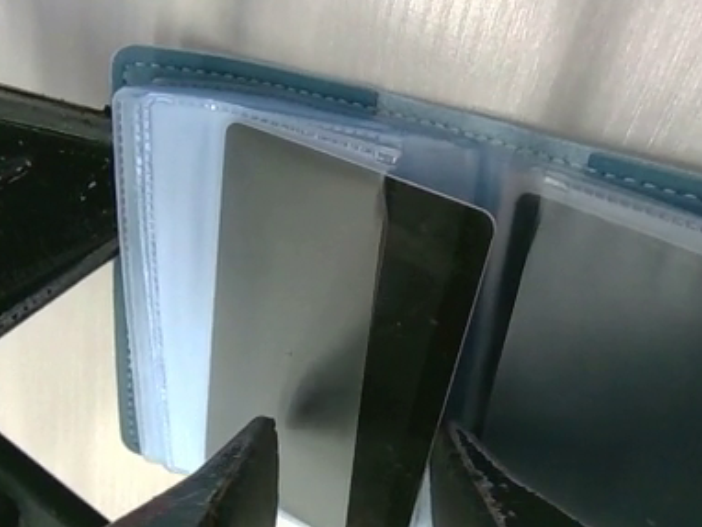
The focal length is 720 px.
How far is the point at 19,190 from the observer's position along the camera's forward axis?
0.140 m

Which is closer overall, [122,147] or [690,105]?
[690,105]

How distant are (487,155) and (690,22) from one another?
0.115 feet

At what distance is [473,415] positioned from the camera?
13.2 centimetres

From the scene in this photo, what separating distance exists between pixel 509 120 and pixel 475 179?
0.044 ft

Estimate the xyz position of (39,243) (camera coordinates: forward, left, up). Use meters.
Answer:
(0.143, 0.061, 0.004)

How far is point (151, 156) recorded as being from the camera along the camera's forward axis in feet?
0.453

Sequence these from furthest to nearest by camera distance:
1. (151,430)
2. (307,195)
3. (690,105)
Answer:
(151,430) > (307,195) > (690,105)

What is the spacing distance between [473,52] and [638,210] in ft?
0.131

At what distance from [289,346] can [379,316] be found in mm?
22

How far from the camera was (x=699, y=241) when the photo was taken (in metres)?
0.107

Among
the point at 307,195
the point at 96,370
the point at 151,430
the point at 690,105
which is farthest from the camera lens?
the point at 96,370

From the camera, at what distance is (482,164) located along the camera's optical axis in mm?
121

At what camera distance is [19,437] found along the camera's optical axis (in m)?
0.254

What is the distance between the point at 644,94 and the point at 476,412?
61mm

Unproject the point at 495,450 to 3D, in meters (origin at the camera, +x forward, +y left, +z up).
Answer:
(0.132, -0.027, -0.035)

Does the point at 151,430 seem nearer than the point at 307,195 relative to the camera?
No

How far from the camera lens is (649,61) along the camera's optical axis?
111 millimetres

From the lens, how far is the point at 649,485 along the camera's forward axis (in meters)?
0.118

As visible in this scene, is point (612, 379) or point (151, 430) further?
point (151, 430)

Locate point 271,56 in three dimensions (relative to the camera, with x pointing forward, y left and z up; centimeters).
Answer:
(15.0, 1.6, 4.2)

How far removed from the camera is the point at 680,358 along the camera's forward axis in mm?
111

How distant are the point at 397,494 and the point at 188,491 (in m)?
0.058
